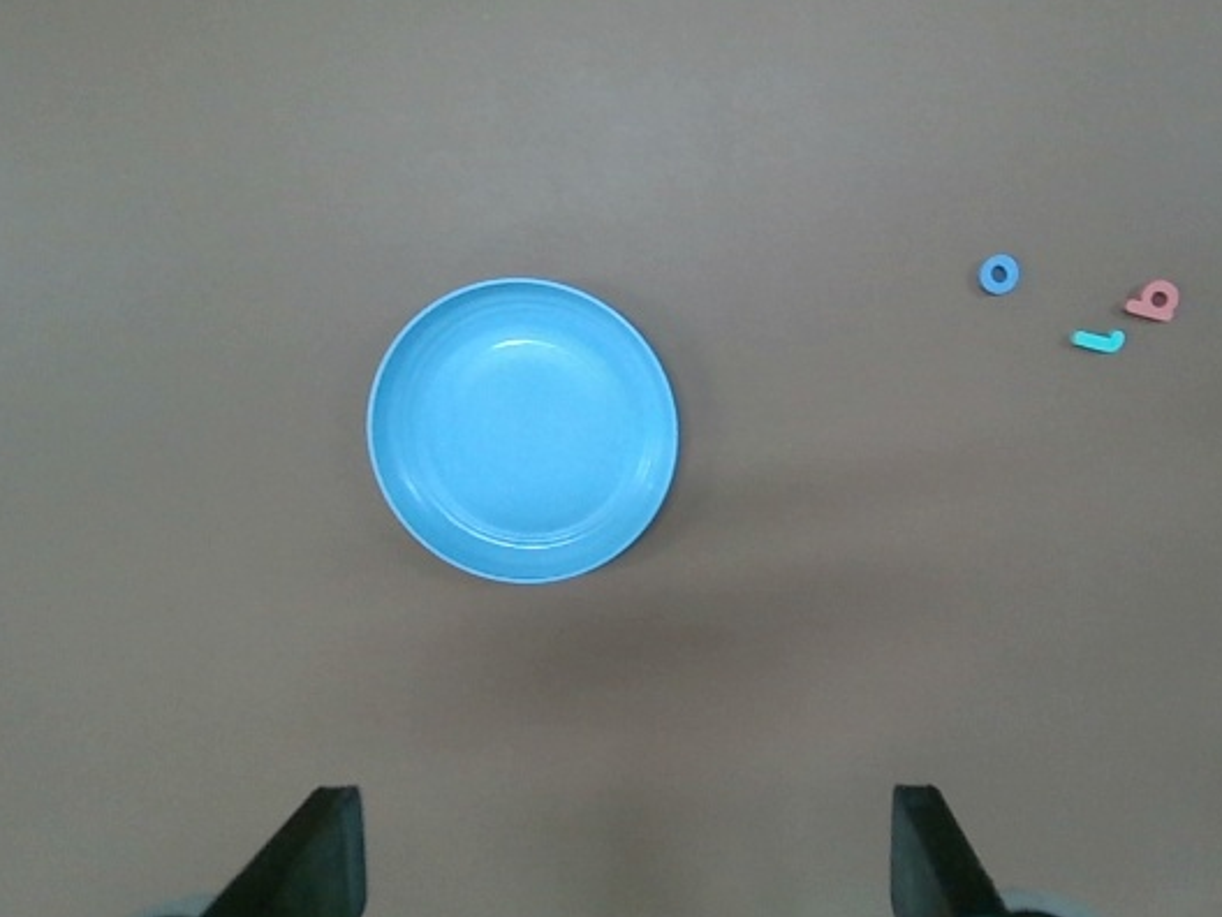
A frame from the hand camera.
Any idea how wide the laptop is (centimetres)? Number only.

laptop not visible

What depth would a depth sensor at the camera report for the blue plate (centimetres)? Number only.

58.9

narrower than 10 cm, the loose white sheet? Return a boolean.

no loose white sheet in view

